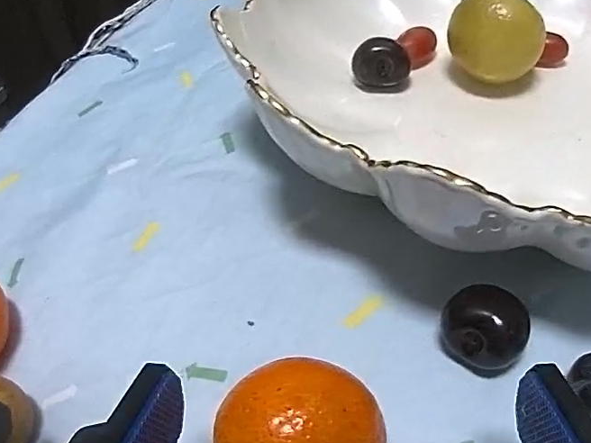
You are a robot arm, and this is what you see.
Operator: Suppose the picture is drawn on a screen starting at its bottom row. Which shows up first, the yellow-green round fruit @ (494, 34) or the dark cherry @ (484, 322)?
Robot: The dark cherry.
Operator: To move the dark cherry @ (484, 322) onto the spot of the blueberry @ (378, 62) by the shortest path, which way does it go in the image, right or left?
Robot: Left.
Operator: Moving the dark cherry @ (484, 322) only sideways to close the gap with the blueberry, does it go left or right?
Robot: Left.
Operator: Cutting the print down the middle and keeping only the left piece, would you still have most of the yellow-green round fruit @ (494, 34)?
Robot: No.
